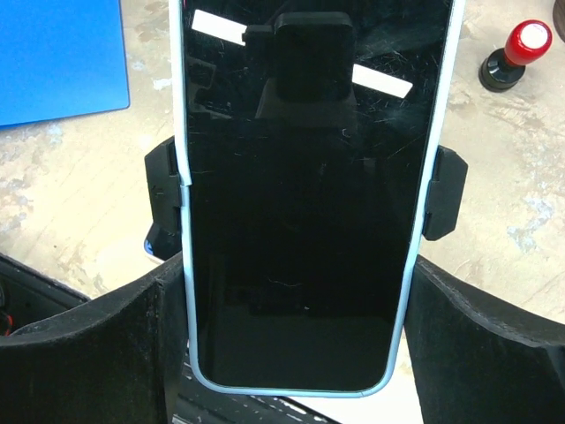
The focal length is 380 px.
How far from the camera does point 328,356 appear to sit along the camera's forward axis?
12.9cm

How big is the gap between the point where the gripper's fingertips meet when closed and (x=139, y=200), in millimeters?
325

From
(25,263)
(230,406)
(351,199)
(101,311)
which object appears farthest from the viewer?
(25,263)

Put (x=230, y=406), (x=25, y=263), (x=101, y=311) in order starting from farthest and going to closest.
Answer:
(x=25, y=263) > (x=230, y=406) > (x=101, y=311)

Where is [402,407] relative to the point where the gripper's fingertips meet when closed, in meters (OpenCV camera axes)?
(0.114, 0.178, 0.224)

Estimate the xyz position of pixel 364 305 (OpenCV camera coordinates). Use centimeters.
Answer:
(2.6, 3.0, 12.2)

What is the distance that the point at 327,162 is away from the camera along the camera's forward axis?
0.352 ft

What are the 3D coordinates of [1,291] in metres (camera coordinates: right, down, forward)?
(-0.298, 0.085, 0.417)

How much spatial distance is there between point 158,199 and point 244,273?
34 millimetres

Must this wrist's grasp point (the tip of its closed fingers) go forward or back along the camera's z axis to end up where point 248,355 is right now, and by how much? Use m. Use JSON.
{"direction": "back", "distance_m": 0.019}

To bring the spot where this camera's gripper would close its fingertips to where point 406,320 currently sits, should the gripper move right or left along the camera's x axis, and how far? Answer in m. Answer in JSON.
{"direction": "right", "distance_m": 0.039}

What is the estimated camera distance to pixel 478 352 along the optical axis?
81 millimetres

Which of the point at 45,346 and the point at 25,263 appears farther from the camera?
the point at 25,263

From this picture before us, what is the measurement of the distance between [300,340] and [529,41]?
13.90 inches

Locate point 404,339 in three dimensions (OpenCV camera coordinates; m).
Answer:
(0.124, 0.129, 0.380)

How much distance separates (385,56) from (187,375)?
0.386m

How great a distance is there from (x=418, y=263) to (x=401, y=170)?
3.6 centimetres

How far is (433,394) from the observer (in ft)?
0.356

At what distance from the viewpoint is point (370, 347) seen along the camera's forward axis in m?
0.126

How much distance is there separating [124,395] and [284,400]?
0.331 m

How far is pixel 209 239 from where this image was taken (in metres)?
0.117

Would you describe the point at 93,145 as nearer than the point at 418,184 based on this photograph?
No

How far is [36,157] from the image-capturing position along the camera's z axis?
0.449 m

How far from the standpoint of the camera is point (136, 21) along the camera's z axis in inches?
18.00

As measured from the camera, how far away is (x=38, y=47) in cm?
46.0

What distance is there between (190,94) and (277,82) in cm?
2.3

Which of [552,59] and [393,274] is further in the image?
[552,59]
